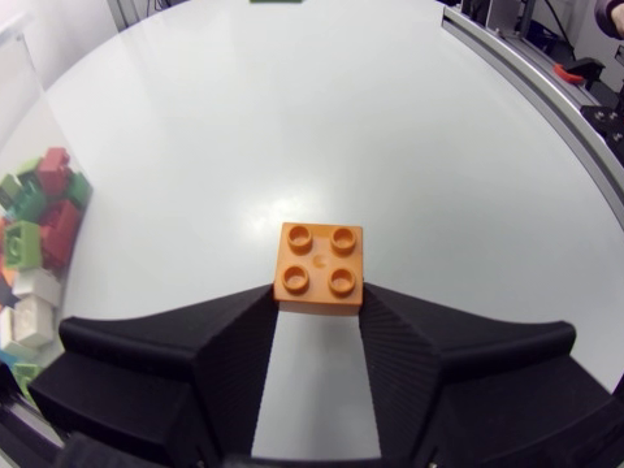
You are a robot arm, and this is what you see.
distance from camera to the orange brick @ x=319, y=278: 10.2 cm
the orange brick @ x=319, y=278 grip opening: 3.0 cm
